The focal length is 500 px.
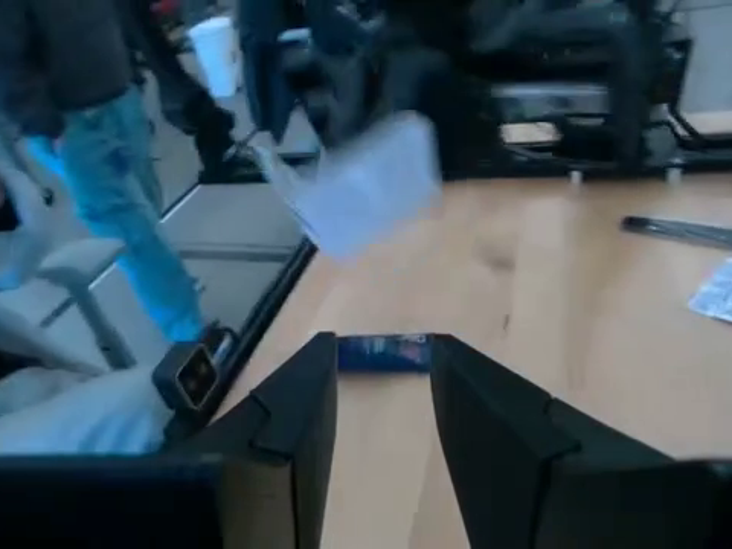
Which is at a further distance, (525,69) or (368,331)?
(368,331)

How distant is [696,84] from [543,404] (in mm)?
3489

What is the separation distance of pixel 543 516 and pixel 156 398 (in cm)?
42.6

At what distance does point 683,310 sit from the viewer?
1.426 feet

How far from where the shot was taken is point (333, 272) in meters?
0.57

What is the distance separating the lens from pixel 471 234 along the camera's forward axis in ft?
1.92

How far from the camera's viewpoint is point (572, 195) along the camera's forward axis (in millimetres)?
616

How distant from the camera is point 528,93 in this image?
0.19 meters

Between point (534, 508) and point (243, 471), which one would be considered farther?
point (534, 508)

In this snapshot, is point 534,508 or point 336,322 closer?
point 534,508

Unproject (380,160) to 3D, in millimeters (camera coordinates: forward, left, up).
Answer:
(206, -6, 47)

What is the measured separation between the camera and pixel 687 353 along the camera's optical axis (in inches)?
15.70

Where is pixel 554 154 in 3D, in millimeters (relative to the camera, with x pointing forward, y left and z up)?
(663, -248, 158)

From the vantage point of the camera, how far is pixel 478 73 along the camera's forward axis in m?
0.20

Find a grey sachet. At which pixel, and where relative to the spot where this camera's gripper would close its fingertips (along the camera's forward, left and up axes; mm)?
(694, 231), offset (408, -329, 62)

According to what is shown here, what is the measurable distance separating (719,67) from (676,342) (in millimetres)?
3381

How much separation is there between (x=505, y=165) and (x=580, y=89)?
513 millimetres

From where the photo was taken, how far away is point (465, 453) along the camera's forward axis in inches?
3.40
